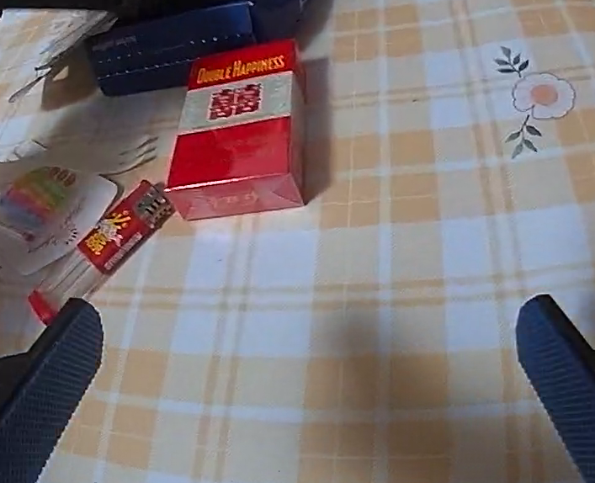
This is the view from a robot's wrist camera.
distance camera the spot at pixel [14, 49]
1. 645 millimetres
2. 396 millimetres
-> 2.
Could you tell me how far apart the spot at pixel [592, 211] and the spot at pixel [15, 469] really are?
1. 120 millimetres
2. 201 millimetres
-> 2.
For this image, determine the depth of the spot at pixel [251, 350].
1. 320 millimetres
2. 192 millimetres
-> 2.
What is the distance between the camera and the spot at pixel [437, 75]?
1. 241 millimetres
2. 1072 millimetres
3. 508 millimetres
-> 1.
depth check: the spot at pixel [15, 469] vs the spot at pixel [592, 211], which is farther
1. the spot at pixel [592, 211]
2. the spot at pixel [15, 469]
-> 1.
